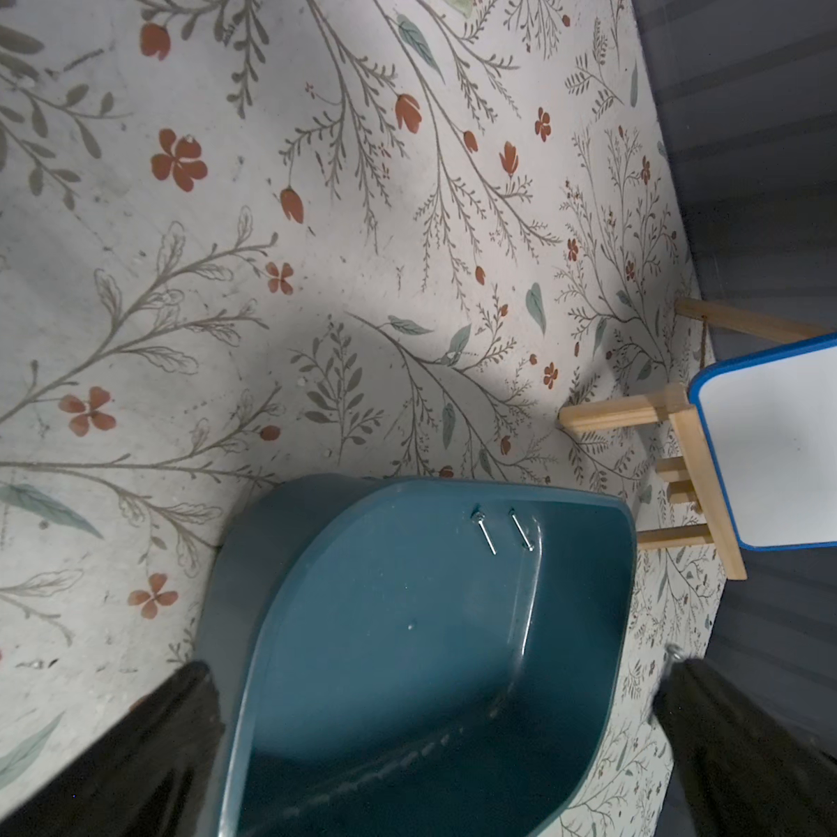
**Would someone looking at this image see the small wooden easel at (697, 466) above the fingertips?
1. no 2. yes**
2

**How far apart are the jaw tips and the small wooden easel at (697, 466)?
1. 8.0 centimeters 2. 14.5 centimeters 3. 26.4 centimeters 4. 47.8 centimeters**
3

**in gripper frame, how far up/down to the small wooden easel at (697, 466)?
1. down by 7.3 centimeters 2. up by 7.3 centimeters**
1

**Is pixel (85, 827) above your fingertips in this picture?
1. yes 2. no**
2

